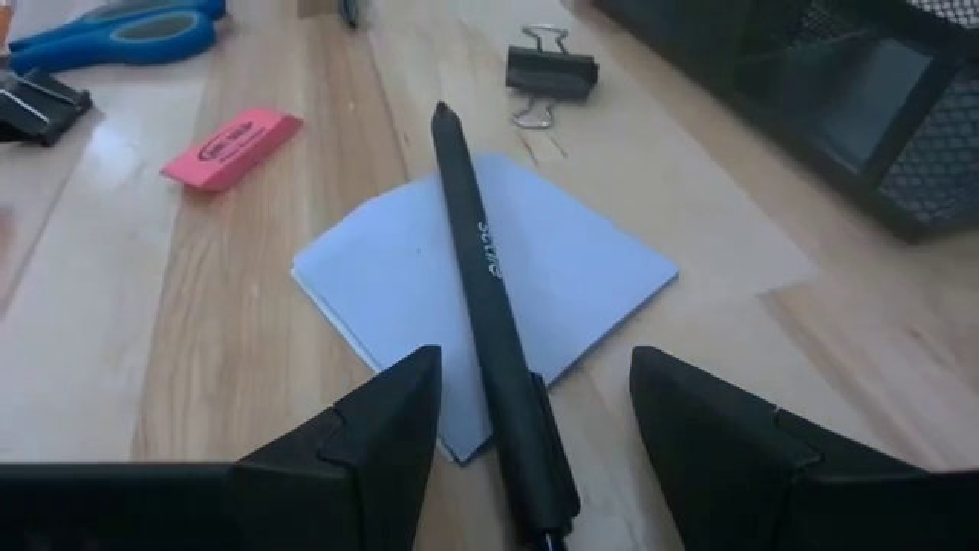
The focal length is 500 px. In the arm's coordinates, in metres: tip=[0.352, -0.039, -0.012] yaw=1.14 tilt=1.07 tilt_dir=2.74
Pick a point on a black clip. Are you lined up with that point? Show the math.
Black clip: pixel (552, 69)
Going straight down, the gripper lands at: (537, 368)
Gap right in the image ≈ 0.013 m
Gap up in the image ≈ 0.125 m
Image right, in the arm's axes = (cos(yaw), sin(yaw)) = (cos(1.14), sin(1.14)) = (0.418, 0.909)
Image up, in the arm's axes = (-sin(yaw), cos(yaw)) = (-0.909, 0.418)
Move = gap right * image right + gap up * image up = 0.013 * (0.418, 0.909) + 0.125 * (-0.909, 0.418) = (-0.108, 0.064) m
New position = tip + move = (0.352, -0.039) + (-0.108, 0.064) = (0.244, 0.025) m
Length of the move = sqrt((-0.108)^2 + 0.064^2) = 0.126 m
Lined up (within 0.02 m)? 0.126 >= 0.02, so no
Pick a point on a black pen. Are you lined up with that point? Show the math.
Black pen: pixel (488, 312)
Going straight down, the gripper lands at: (537, 368)
Gap right in the image ≈ -0.011 m
Gap up in the image ≈ 0.012 m
Image right, in the arm's axes = (cos(yaw), sin(yaw)) = (cos(1.14), sin(1.14)) = (0.418, 0.909)
Image up, in the arm's axes = (-sin(yaw), cos(yaw)) = (-0.909, 0.418)
Move = gap right * image right + gap up * image up = -0.011 * (0.418, 0.909) + 0.012 * (-0.909, 0.418) = (-0.016, -0.005) m
New position = tip + move = (0.352, -0.039) + (-0.016, -0.005) = (0.336, -0.044) m
Length of the move = sqrt((-0.016)^2 + (-0.005)^2) = 0.017 m
Lined up (within 0.02 m)? 0.017 < 0.02, so yes
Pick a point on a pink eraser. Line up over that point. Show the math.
Pink eraser: pixel (230, 146)
Going straight down, the gripper lands at: (537, 368)
Gap right in the image ≈ -0.103 m
Gap up in the image ≈ 0.093 m
Image right, in the arm's axes = (cos(yaw), sin(yaw)) = (cos(1.14), sin(1.14)) = (0.418, 0.909)
Image up, in the arm's axes = (-sin(yaw), cos(yaw)) = (-0.909, 0.418)
Move = gap right * image right + gap up * image up = -0.103 * (0.418, 0.909) + 0.093 * (-0.909, 0.418) = (-0.128, -0.055) m
New position = tip + move = (0.352, -0.039) + (-0.128, -0.055) = (0.224, -0.094) m
Length of the move = sqrt((-0.128)^2 + (-0.055)^2) = 0.139 m
Lined up to begin with (within 0.02 m)? 0.139 >= 0.02, so no
